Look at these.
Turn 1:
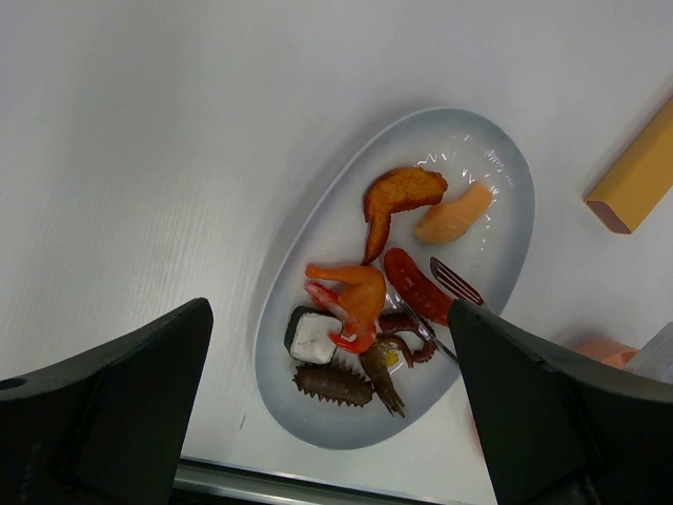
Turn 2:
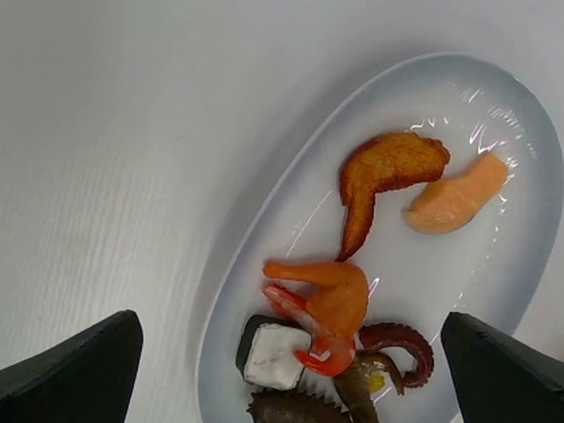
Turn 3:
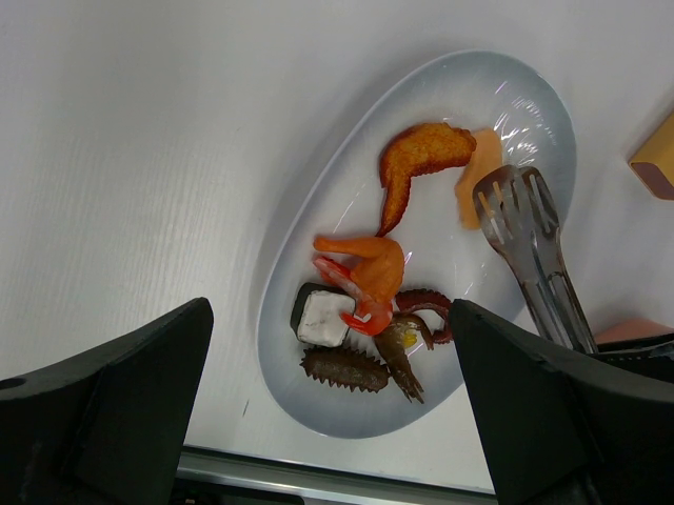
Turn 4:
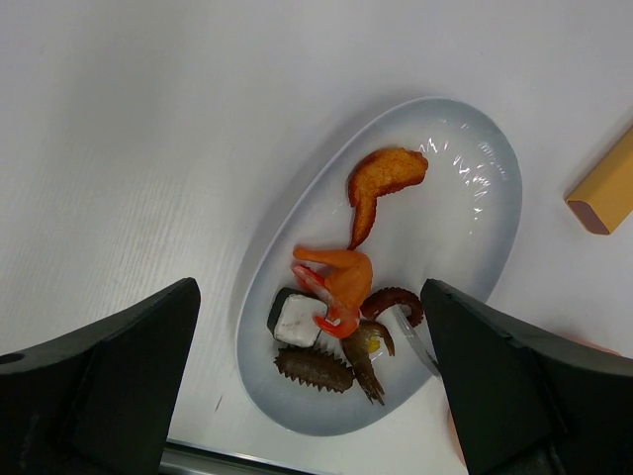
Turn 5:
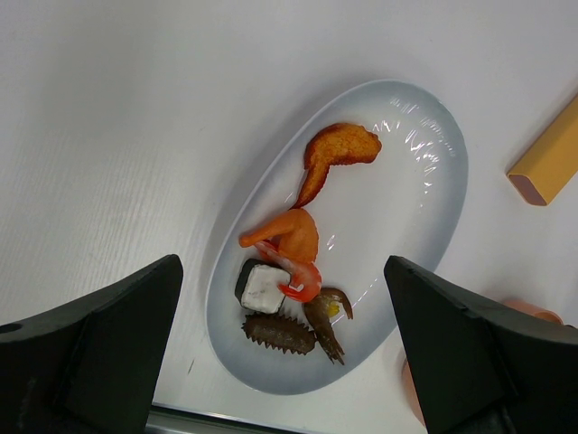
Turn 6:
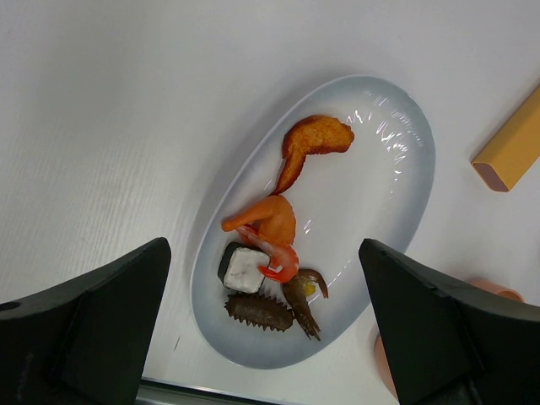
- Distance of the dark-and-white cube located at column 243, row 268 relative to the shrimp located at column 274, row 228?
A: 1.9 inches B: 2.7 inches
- A
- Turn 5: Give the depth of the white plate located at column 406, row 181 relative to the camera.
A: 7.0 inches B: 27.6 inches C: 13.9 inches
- C
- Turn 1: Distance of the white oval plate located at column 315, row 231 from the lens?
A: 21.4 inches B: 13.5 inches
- B
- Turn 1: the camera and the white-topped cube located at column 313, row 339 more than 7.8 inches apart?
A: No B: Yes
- B
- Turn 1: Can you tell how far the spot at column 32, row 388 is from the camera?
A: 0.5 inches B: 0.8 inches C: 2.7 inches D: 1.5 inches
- C
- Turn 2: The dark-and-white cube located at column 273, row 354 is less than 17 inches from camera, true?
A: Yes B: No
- A
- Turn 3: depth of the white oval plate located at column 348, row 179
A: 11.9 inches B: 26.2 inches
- A
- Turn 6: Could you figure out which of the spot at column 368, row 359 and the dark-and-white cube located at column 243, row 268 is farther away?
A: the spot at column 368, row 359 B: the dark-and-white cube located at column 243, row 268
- A
